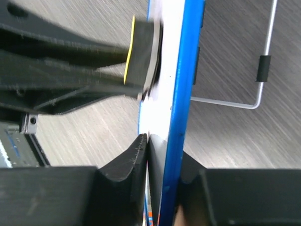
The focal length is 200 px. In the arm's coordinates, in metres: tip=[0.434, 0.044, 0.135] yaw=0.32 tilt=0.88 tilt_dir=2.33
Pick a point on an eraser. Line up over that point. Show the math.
Eraser: at (137, 56)
Where the gripper would land: (200, 121)
Gap right in the image ≈ 0.006 m (measured in the arm's xy plane; from this camera angle, the point appears left of the landing spot)
Gap up in the image ≈ 0.055 m
Image right, in the arm's axes = (cos(yaw), sin(yaw)) = (cos(0.32), sin(0.32)) = (0.949, 0.315)
Image up, in the arm's axes = (-sin(yaw), cos(yaw)) = (-0.315, 0.949)
Move = gap right · image right + gap up · image up = 0.006 · (0.949, 0.315) + 0.055 · (-0.315, 0.949) = (-0.012, 0.054) m
New position = tip + move = (0.434, 0.044) + (-0.012, 0.054) = (0.422, 0.098) m
Distance to move = √((-0.012)² + 0.054²) = 0.055 m
Lined up before moving (within 0.02 m)? 0.055 ≥ 0.02, so no
